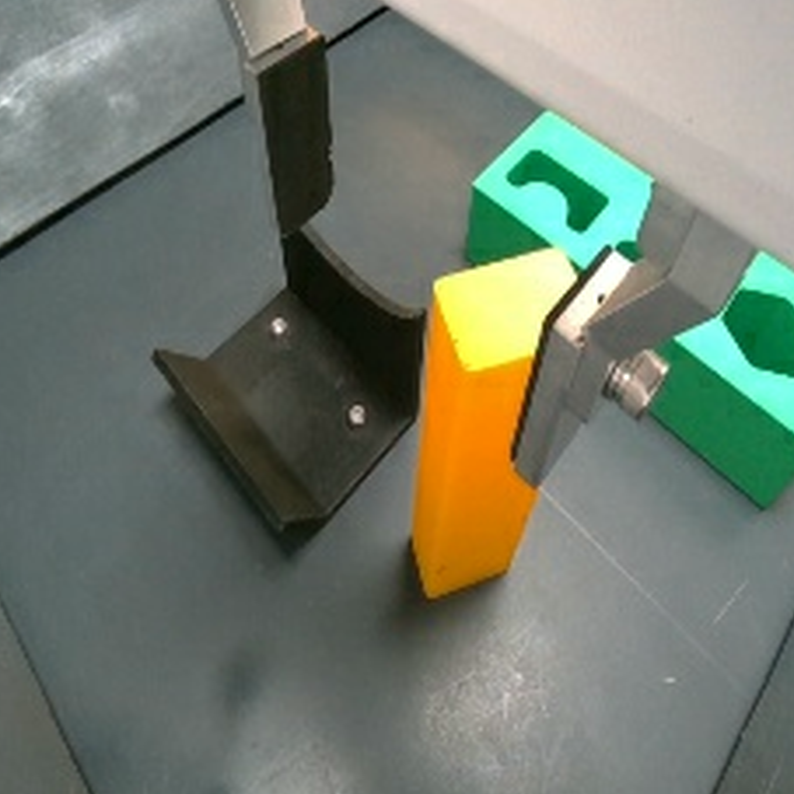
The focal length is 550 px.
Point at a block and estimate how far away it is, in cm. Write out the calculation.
Pixel: (470, 508)
Edge pixels: (460, 586), (506, 264)
Apparent span = √((506 − 460)² + (586 − 264)²) = 325 px
Physical span ≈ 14.5 cm
Distance from the camera = focal length × physical span ÷ apparent span = 550 × 14.5 ÷ 325 = 24.5 cm
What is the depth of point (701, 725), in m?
0.27
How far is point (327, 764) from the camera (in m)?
0.26
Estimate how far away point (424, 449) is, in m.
0.24
